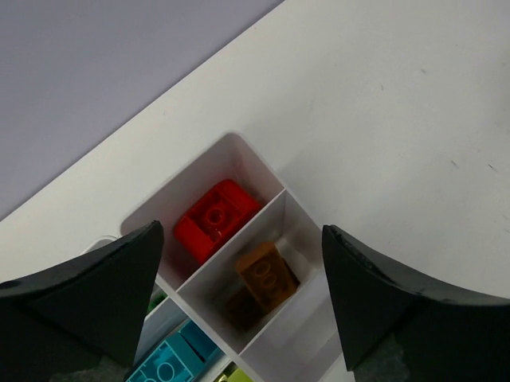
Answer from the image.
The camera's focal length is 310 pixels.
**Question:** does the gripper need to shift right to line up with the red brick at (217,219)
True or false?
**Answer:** False

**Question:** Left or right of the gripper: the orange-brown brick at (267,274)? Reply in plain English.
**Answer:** In the photo, the orange-brown brick at (267,274) is found to the right of the gripper.

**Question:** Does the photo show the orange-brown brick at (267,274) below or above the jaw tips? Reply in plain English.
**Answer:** In the photo, the orange-brown brick at (267,274) is below the jaw tips.

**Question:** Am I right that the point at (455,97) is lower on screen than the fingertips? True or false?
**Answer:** False.

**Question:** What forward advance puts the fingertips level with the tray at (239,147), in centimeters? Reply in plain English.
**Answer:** Depth-wise, along the approach, the tray at (239,147) lies in front of the fingers by 7.4 centimeters.

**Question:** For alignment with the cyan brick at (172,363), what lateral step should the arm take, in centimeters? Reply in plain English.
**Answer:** The side offset from the fingertips to the cyan brick at (172,363) works out to 5.0 centimeters left.

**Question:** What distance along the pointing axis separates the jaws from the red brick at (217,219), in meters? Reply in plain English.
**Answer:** The forward distance from the fingertips along the gripper's pointing direction to the red brick at (217,219) is 0.049 meters.

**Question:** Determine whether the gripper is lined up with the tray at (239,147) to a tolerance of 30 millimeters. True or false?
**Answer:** True

